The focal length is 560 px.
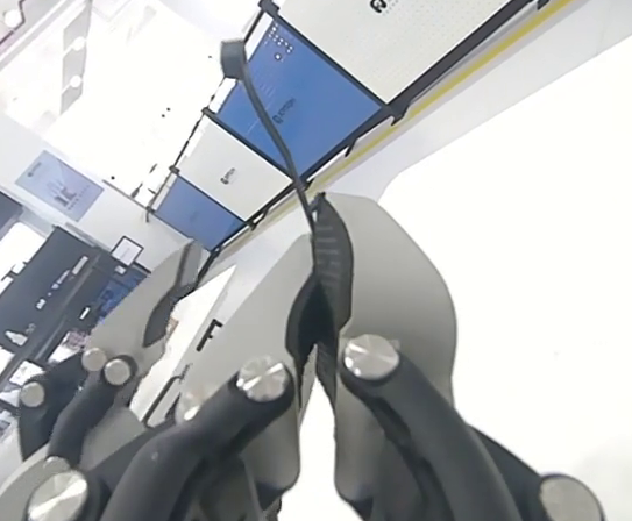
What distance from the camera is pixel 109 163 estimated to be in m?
6.100

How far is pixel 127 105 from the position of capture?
6.353 m

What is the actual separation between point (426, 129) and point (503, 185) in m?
2.160

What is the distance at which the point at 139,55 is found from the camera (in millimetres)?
6586

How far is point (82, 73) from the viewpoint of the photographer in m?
6.822

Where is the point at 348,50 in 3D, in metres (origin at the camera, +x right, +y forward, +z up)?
(0.213, 2.878, 1.179)

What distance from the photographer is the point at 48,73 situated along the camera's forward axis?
6.667 metres

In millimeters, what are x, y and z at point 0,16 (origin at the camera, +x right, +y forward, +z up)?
(-3837, 6399, 3025)

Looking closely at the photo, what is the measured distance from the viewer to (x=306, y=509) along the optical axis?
0.438 metres

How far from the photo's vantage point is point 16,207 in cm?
494.4

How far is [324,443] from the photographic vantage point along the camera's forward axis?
472 millimetres

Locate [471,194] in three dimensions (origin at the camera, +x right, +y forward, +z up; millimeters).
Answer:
(157, 506, 66)

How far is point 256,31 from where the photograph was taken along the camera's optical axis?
9.951 ft

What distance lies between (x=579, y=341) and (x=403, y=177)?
1.407 feet
